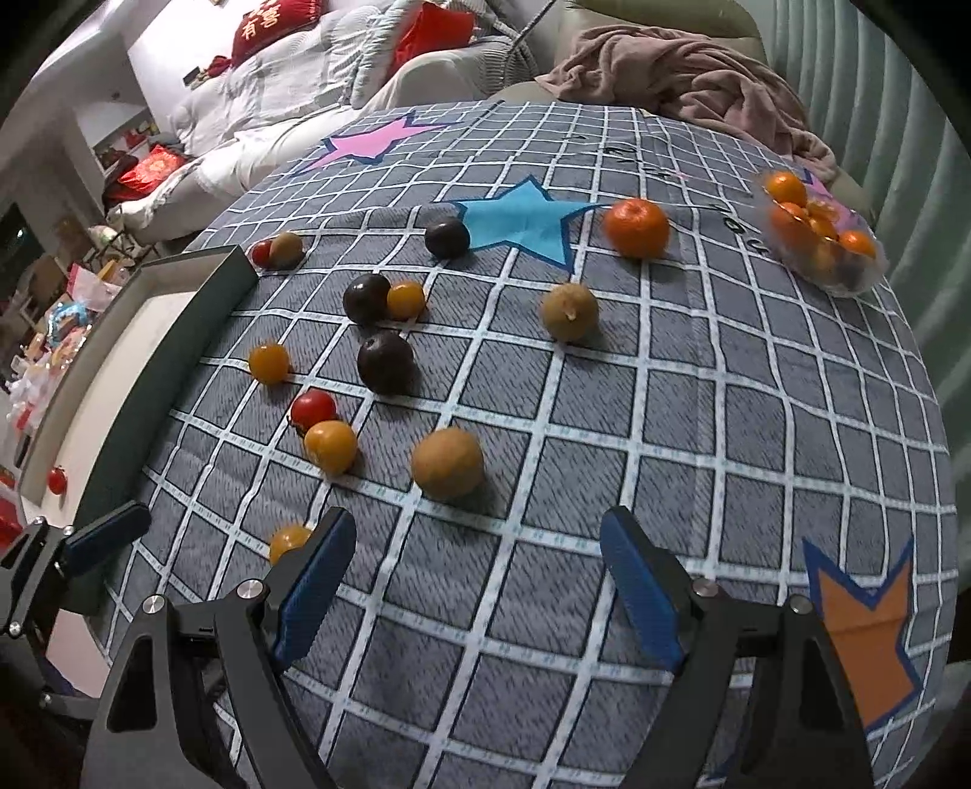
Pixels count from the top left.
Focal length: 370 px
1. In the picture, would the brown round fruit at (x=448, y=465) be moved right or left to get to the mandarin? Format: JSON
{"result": "right"}
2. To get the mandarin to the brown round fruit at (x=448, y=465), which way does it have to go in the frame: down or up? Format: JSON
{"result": "down"}
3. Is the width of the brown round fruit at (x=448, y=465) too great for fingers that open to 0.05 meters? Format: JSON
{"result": false}
